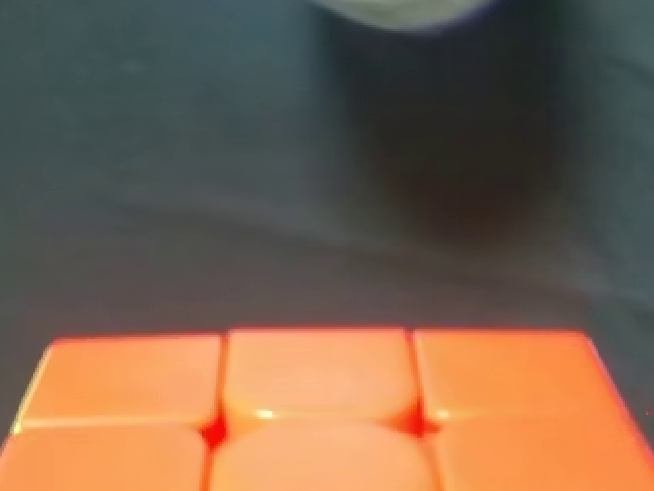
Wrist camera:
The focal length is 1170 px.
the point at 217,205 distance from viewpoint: 12.6in
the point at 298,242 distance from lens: 12.3in
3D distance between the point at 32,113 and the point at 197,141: 2.2in
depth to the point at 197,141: 12.6in
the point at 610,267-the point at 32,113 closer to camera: the point at 610,267
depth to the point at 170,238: 12.8in
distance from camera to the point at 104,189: 13.1in
